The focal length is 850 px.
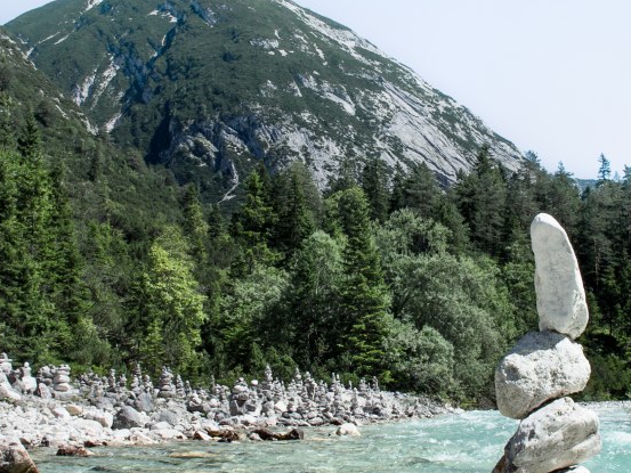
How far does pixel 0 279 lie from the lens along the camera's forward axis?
40.0 meters

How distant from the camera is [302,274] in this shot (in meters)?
49.8

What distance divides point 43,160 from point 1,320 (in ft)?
141

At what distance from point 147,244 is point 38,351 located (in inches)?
1674

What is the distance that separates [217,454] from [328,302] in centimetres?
3068

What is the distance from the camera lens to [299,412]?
31.2 meters

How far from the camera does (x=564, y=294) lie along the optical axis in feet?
20.8

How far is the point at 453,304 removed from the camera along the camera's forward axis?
4778 centimetres

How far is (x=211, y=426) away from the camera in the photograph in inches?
905

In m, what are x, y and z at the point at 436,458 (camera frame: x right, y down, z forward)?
(2.46, 4.46, 17.32)

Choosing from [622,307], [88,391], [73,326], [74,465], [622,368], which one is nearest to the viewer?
[74,465]

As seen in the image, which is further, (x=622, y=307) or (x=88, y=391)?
(x=622, y=307)

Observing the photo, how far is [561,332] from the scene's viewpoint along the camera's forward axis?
6493mm

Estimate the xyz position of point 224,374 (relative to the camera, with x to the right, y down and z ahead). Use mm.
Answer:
(-4318, 6571, 41565)

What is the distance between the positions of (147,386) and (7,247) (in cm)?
1385

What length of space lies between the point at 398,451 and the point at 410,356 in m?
25.9

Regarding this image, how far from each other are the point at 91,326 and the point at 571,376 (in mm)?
40392

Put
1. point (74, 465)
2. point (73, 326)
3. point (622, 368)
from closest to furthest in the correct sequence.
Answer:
point (74, 465), point (73, 326), point (622, 368)

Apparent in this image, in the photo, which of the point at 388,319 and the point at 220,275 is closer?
the point at 388,319

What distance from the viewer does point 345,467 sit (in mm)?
15452

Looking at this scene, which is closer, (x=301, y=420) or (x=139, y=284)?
(x=301, y=420)

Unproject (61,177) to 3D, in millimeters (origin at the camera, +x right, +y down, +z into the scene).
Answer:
(-21144, -5056, 72024)

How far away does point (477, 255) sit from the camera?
7506cm
